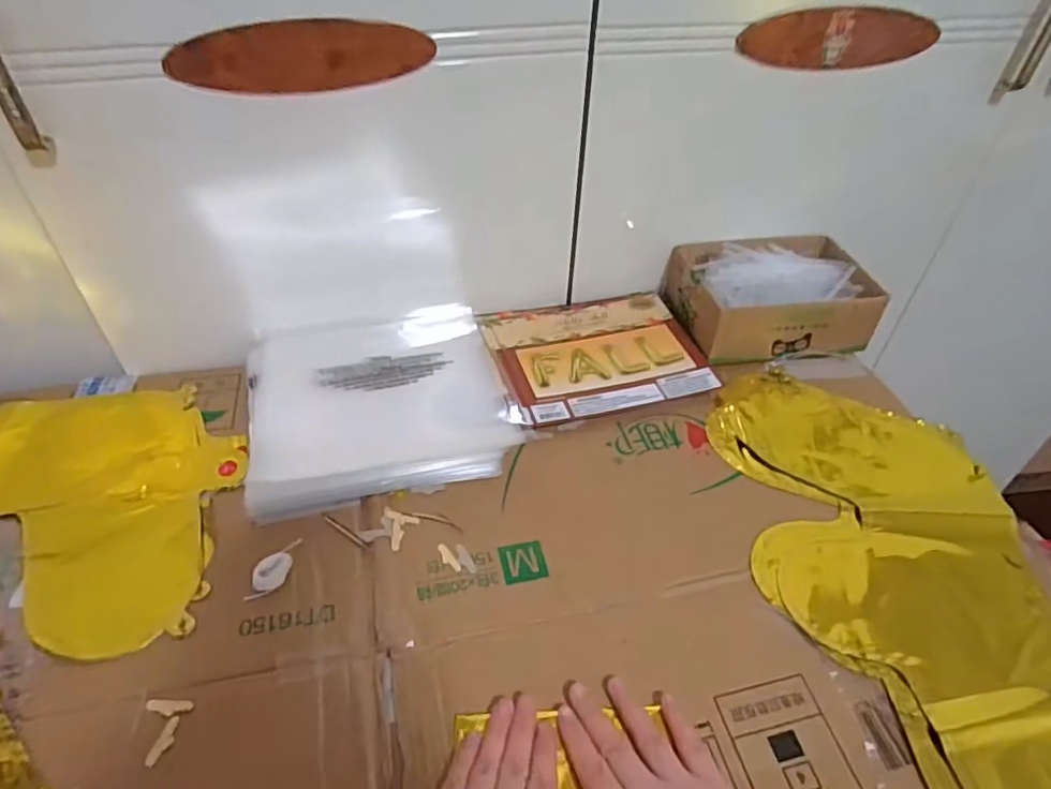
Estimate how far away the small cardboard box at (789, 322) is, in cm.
68.3
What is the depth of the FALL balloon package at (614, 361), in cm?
65.3
